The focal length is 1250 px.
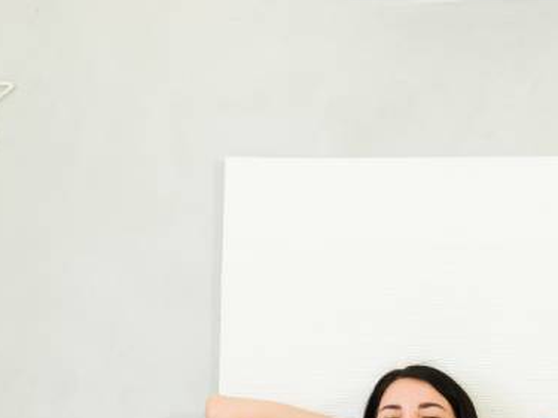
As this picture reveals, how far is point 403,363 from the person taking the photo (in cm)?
225

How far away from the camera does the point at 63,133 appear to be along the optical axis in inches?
97.2

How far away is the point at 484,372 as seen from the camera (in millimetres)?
2219

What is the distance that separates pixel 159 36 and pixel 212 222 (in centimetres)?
39

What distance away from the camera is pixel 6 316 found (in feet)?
7.86

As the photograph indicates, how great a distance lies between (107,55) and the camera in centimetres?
250

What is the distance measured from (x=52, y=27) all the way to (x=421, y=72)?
0.74 metres

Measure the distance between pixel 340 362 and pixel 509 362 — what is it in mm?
307

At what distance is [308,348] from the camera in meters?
2.27

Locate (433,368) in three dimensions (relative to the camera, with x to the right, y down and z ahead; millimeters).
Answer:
(275, 283, 2199)

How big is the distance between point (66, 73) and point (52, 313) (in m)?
0.47

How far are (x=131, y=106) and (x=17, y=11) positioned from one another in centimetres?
31

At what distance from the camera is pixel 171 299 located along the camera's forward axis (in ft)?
7.74

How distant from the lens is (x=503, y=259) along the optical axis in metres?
2.26

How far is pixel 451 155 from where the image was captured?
2.35 m

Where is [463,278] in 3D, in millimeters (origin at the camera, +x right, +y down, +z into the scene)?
(338, 128, 2265)

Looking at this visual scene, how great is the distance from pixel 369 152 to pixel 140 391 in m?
0.62

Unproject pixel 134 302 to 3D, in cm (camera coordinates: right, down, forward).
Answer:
(-27, 18, 237)
